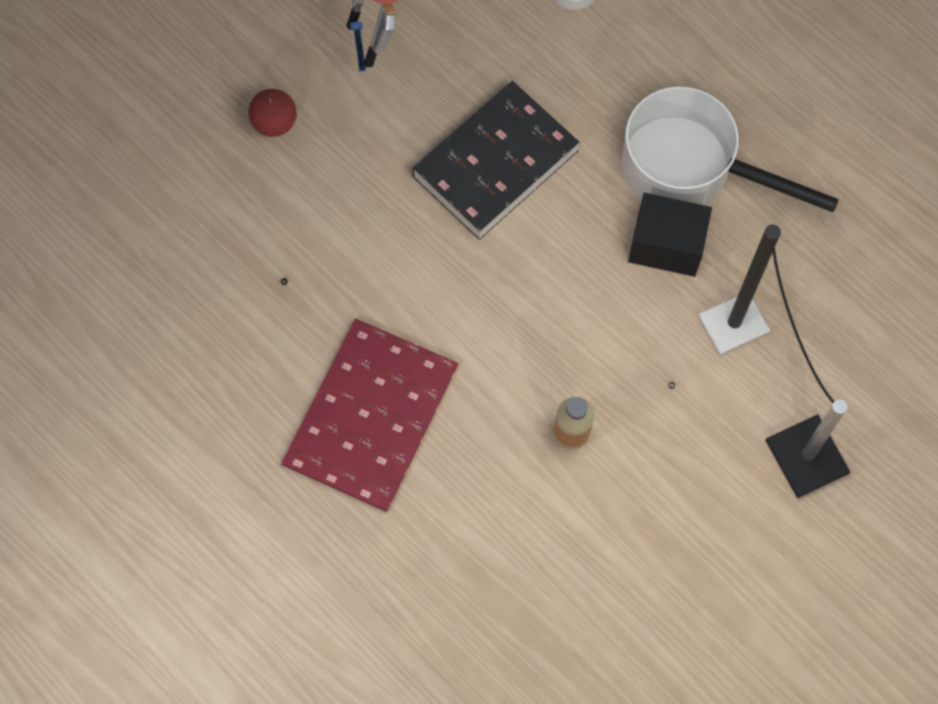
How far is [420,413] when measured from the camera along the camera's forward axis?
2.763 m

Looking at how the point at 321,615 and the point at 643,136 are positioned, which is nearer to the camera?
the point at 321,615

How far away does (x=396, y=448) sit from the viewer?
108.04 inches

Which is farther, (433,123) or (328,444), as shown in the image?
(433,123)

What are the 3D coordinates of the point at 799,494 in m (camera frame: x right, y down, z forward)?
(0.479, 0.207, 2.726)

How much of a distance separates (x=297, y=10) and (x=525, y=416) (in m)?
0.766

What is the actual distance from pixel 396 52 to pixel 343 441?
25.55 inches

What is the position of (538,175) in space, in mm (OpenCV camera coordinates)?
(106, -269, 2869)

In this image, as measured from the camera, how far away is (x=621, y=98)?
2953 mm

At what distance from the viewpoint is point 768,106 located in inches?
116.23

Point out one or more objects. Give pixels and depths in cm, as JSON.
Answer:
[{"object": "box", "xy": [670, 235], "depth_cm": 278.3}, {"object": "book", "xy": [496, 159], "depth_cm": 287.7}]

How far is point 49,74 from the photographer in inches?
116.20

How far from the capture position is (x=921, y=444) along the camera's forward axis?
9.088 feet

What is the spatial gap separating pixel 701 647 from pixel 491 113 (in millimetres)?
875

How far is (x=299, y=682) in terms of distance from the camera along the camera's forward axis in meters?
2.638

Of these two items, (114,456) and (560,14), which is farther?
(560,14)

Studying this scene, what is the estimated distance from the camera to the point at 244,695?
2.631 meters

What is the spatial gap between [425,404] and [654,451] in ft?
1.127
